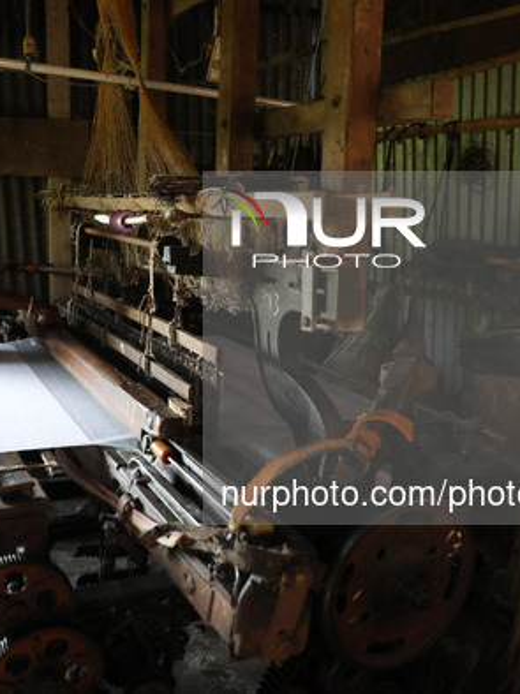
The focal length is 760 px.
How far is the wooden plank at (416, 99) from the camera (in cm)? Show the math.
Opposite edges: (377, 107), (454, 99)
Real span ≈ 23.3 cm
Span in the image = √((454 − 377)² + (107 − 99)²) = 77 px
Distance = focal length × real span / span in the image = 760 × 23.3 / 77 = 230.0 cm
